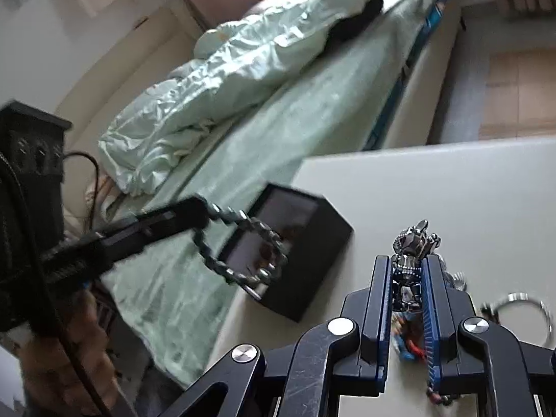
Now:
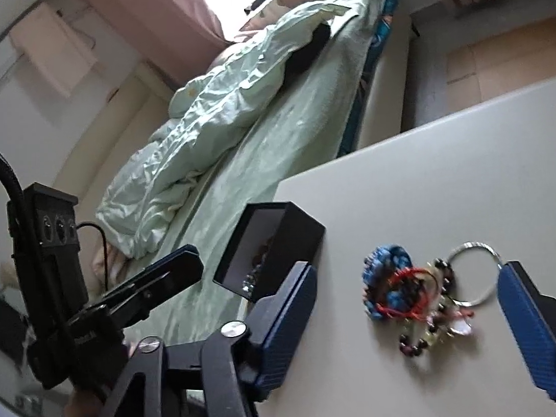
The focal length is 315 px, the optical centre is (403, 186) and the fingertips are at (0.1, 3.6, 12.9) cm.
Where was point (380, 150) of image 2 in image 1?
[428, 156]
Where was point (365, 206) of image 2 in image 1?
[405, 217]
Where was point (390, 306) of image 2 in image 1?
[424, 347]
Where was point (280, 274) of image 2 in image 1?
[300, 269]
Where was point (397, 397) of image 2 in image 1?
out of view
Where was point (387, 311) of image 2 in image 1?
[422, 352]
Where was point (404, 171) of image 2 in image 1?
[454, 189]
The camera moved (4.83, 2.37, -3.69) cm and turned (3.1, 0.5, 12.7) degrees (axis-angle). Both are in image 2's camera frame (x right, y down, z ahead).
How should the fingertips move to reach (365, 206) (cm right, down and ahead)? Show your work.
In image 1: (405, 217)
Lens distortion: small
Corrected for the turn = (405, 217) rotated by (-3.1, -0.5, -12.7) degrees = (411, 233)
Parallax in x = 411 - 365 = 46 px
Pixels from centre = 411 - 403 = 8 px
Depth = (focal length · move right - pixels from centre · move ahead) / parallax = (315 · 4.83 - 8 · (-3.69)) / 46 = (1521.45 - (-29.52)) / 46 = 1550.97 / 46 = 33.7 cm
Right of the camera = (x - centre x) · depth / focal length = (365 - 403) · 33.7 / 315 = -4.1 cm
Down from the camera = (y - centre y) · depth / focal length = (206 - 186) · 33.7 / 315 = 2.1 cm
From the fingertips = (right, down, depth) - fingertips = (-4.1, 2.1, 33.7) - (0.1, 3.6, 12.9) = (-4.2, -1.5, 20.8) cm
Between the fingers? no
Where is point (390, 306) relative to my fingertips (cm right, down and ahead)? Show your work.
In image 1: (424, 347)
Lens distortion: too large to triangulate
Estimated depth ≈ 23.2 cm
Right of the camera ≈ -1.0 cm
Down from the camera ≈ 9.3 cm
From the fingertips = (right, down, depth) - fingertips = (-1.0, 9.3, 23.2) - (0.1, 3.6, 12.9) = (-1.1, 5.7, 10.3) cm
Between the fingers? no
